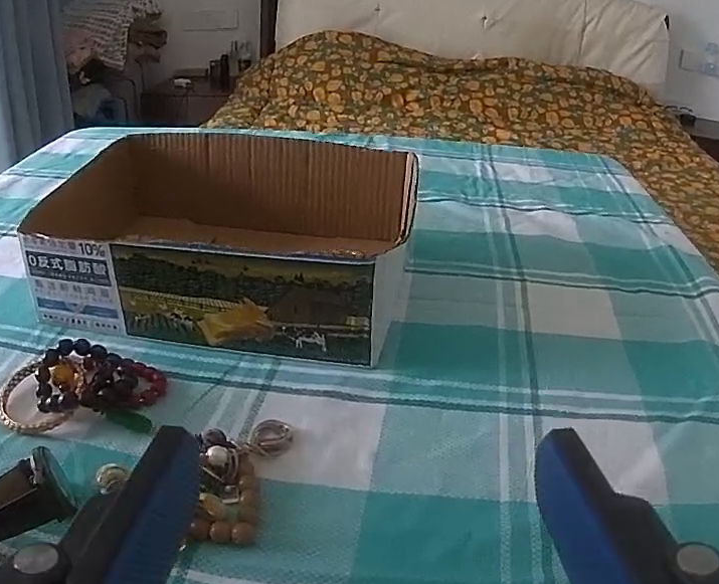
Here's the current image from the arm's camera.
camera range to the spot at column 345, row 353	41.9 centimeters
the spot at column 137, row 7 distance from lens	235.8 centimeters
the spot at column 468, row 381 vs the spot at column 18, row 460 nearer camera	The spot at column 18, row 460
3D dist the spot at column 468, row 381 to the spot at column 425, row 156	48.4 centimeters
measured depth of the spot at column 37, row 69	180.8 centimeters
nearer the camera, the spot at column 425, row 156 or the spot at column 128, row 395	The spot at column 128, row 395
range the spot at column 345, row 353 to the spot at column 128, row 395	14.8 centimeters
